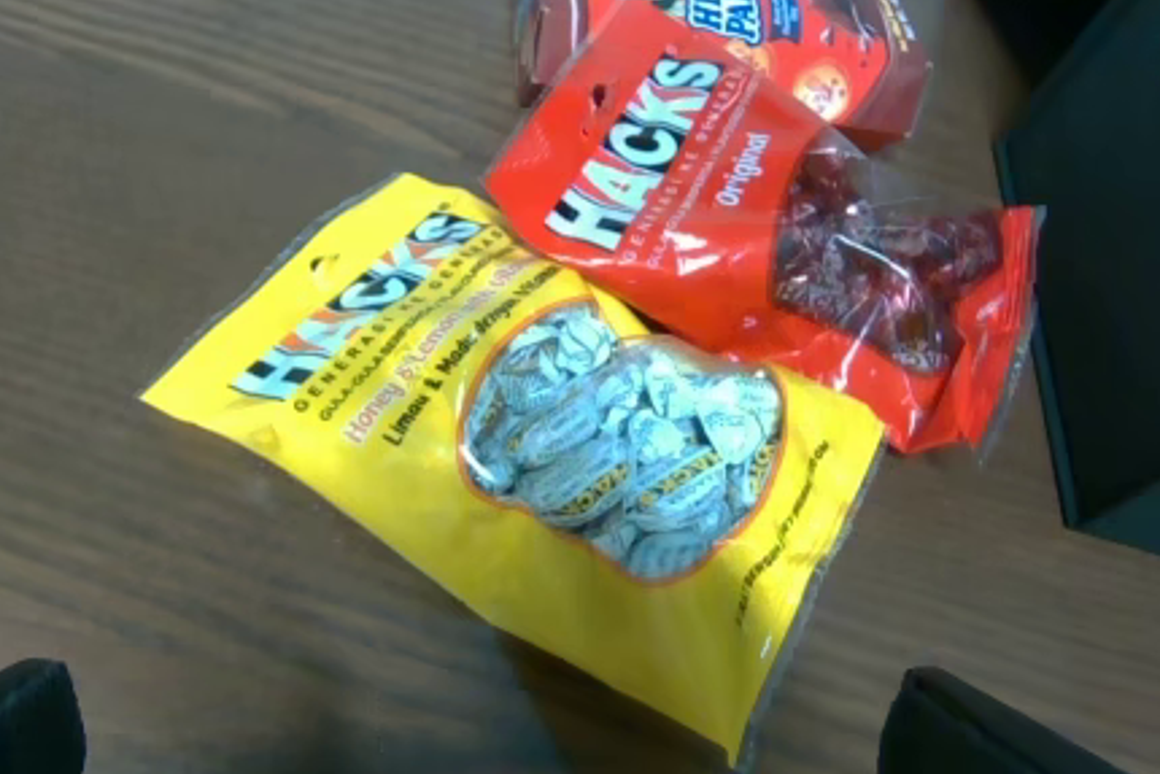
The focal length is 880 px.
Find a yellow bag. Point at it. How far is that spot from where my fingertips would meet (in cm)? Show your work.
Where the fingertips would meet: pixel (467, 710), depth ≈ 9.5 cm
Yellow bag: pixel (611, 481), depth ≈ 18.8 cm
Forward = object depth - fingertip depth = 18.8 - 9.5 = 9.3 cm
Right of the fingertips ≈ 3.0 cm
Down from the fingertips ≈ -1.6 cm
Total distance = √(forward² + right² + down²) = √(9.3² + 3.0² + (-1.6)²) = 9.9 cm
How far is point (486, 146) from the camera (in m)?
0.301
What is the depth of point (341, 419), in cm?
20.5
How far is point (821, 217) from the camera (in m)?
0.243
